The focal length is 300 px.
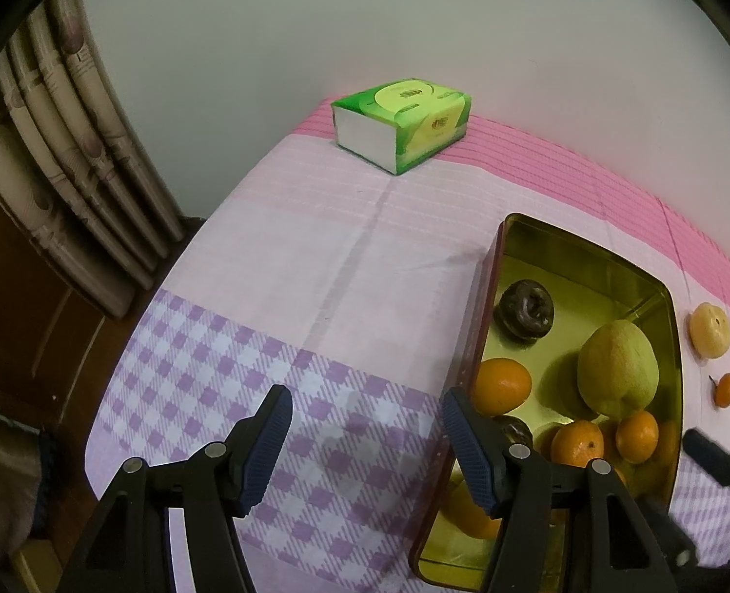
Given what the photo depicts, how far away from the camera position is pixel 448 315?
20.5 centimetres

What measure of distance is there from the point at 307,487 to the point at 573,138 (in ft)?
1.669

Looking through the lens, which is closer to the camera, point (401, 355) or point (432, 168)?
point (401, 355)

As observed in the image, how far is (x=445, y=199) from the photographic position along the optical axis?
0.267 m

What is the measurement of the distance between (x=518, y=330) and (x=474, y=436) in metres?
0.126

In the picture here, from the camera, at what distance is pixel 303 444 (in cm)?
16.4

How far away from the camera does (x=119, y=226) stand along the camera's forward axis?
663 mm

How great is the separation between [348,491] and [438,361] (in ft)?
0.330

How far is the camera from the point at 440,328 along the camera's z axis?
0.200 m

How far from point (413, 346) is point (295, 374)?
7.9cm

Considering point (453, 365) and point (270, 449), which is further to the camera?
point (453, 365)

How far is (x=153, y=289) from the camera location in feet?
2.806

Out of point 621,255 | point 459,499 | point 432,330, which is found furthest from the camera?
point 621,255

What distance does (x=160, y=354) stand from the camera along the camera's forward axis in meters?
0.196

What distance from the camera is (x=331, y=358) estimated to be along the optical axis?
193 mm

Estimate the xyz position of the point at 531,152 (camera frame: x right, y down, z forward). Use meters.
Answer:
(0.217, -0.191, 0.318)

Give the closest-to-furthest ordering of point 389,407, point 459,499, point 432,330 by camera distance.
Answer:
point 459,499 < point 389,407 < point 432,330

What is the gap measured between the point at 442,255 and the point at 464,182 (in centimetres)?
10.7

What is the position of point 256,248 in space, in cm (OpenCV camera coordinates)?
(-9.3, -4.2, 24.4)

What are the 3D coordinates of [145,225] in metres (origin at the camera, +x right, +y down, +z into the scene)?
(-0.704, -0.240, 0.757)

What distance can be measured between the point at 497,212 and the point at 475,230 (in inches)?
1.53

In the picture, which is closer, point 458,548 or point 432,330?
point 458,548

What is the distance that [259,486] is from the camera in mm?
70
